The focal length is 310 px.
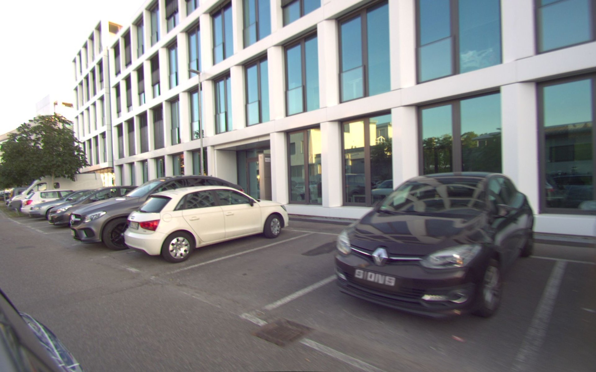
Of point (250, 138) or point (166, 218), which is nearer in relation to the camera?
point (166, 218)

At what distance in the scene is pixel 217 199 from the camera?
6.70 metres

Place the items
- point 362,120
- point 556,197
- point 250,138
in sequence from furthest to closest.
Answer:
point 250,138 → point 362,120 → point 556,197

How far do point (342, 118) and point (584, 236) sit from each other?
6.60 m

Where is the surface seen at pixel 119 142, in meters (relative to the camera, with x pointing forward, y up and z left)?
(27.52, 3.66, 15.49)

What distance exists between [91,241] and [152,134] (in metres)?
16.5

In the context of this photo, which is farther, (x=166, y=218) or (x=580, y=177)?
(x=580, y=177)

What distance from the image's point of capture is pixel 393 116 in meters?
8.91

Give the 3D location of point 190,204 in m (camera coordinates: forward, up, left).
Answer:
(6.52, -0.39, 2.16)

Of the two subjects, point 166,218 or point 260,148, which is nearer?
point 166,218

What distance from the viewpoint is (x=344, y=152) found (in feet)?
34.7

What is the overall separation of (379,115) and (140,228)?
7328mm

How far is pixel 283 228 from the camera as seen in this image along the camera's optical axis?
8.02 m

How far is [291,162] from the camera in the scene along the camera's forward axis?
12585 mm

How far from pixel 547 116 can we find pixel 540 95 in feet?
1.56

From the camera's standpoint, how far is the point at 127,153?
25.8 m

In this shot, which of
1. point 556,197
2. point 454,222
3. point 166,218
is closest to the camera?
point 454,222

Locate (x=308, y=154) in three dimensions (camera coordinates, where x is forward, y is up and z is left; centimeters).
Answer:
(1178, 112, -59)

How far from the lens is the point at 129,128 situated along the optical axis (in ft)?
84.8

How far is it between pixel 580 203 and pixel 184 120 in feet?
57.5

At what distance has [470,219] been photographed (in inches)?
139

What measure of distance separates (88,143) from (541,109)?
132 feet

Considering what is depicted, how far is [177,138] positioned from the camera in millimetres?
20516
